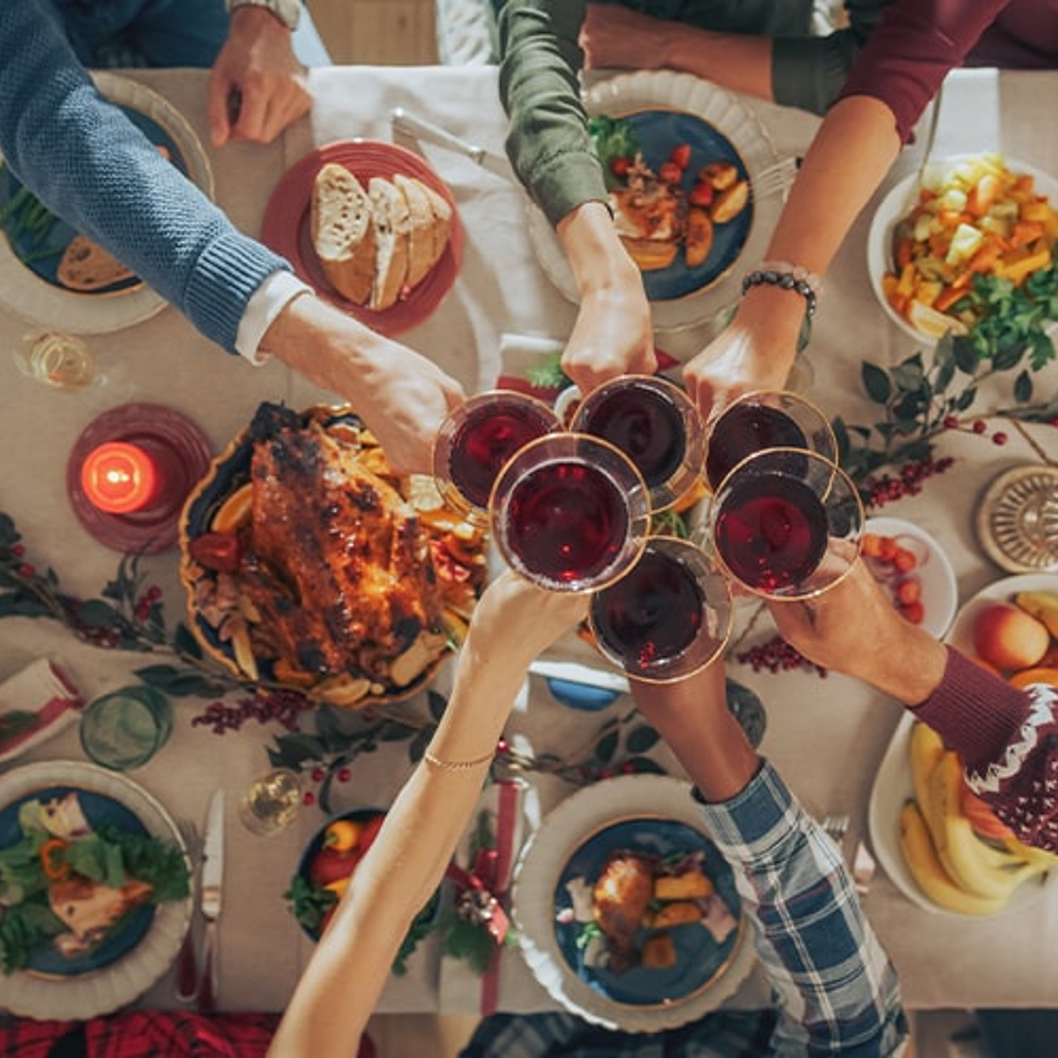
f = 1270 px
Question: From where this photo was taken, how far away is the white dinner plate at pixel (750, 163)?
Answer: 1.36 m.

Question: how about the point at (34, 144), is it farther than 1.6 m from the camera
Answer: Nope.

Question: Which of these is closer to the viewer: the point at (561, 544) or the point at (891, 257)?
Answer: The point at (561, 544).

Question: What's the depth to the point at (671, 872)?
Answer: 1.35 m.

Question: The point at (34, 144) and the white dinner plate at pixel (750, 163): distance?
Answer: 0.72 m.

